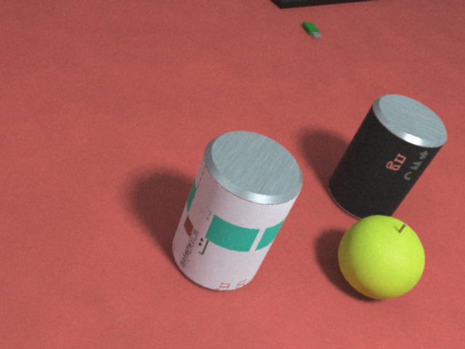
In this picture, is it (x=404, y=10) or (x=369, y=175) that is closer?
(x=369, y=175)

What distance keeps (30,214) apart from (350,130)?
38.9 cm

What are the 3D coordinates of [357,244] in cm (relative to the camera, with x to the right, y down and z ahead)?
(10.2, 5.7, 44.9)

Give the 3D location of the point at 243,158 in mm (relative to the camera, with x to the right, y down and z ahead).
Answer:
(8, -11, 387)

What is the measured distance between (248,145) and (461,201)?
342 millimetres

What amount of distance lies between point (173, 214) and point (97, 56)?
239 mm

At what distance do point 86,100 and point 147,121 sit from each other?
65mm

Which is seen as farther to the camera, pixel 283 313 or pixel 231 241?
pixel 283 313

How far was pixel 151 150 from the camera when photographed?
0.532 metres

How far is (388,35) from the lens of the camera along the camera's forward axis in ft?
2.979

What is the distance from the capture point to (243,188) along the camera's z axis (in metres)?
0.364

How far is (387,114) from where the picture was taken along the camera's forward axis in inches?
19.41

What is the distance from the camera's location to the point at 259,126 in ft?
2.012

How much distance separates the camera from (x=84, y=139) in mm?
516

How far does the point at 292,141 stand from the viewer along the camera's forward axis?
0.612m

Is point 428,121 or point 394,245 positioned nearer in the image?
point 394,245

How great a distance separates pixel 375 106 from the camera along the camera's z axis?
1.647ft
